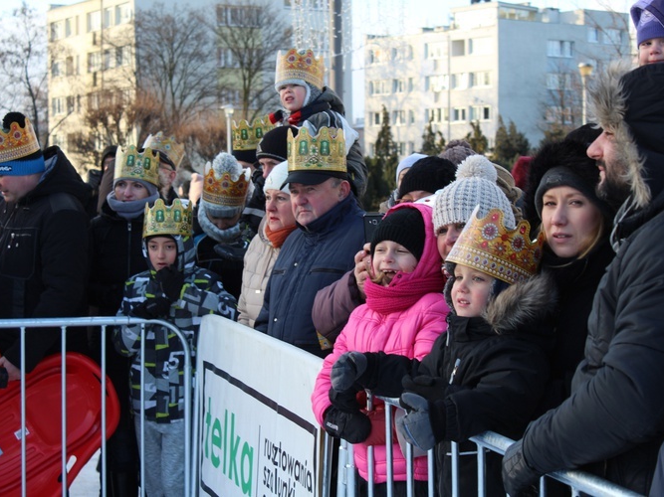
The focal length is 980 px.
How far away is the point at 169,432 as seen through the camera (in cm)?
552

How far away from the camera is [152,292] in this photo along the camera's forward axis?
5.45 m

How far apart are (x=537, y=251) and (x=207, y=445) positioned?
104 inches

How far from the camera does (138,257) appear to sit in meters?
6.03

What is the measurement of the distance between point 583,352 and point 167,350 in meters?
3.11

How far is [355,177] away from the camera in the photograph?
5511 mm

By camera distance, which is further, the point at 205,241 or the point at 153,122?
the point at 153,122

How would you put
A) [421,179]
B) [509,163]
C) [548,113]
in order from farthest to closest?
1. [548,113]
2. [509,163]
3. [421,179]

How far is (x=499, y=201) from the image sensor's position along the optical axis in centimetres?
370

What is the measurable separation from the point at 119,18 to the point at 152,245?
7855 cm

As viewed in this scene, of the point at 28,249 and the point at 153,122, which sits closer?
the point at 28,249

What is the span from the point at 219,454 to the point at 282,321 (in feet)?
2.92

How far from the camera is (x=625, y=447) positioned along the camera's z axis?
234 cm

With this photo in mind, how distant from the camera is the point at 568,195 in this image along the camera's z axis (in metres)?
3.09

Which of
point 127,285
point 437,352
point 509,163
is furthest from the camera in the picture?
point 509,163

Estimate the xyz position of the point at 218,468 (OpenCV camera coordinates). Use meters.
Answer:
(-0.57, 1.12, 4.96)

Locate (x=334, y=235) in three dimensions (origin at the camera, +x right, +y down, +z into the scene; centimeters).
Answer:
(1, -6, 459)

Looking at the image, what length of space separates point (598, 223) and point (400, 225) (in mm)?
891

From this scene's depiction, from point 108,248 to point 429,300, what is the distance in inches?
120

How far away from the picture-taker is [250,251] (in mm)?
5463

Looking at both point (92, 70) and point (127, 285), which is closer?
point (127, 285)

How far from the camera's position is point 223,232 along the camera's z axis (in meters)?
6.07

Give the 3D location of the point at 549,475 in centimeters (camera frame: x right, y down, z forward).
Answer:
(56, 59, 253)
